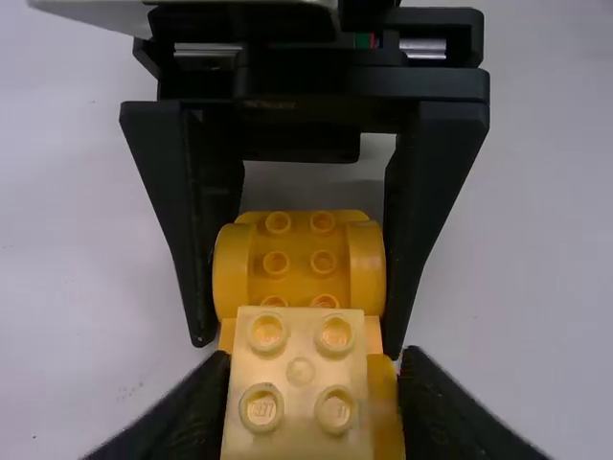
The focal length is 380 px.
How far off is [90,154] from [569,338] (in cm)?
22.9

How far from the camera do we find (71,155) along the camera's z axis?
189mm

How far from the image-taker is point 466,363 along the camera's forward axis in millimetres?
132

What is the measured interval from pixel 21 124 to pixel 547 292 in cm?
27.1

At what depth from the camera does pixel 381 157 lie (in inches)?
7.25

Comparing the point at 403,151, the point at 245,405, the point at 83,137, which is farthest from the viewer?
the point at 83,137

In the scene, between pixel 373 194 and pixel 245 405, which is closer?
pixel 245 405

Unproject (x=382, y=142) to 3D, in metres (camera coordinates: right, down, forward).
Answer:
(0.034, -0.046, 0.189)

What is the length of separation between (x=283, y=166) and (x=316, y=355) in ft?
0.369

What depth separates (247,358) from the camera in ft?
0.293

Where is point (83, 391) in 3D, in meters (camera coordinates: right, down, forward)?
(-0.081, 0.055, 0.130)

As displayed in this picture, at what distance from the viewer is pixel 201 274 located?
12.2 cm

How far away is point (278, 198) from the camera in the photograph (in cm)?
17.2

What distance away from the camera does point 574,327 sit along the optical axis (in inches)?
5.45

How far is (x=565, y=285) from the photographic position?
0.147 meters

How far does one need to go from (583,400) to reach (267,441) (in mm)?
112

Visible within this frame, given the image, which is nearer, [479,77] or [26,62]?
[479,77]

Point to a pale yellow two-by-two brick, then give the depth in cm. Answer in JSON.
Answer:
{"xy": [302, 372], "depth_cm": 8.7}
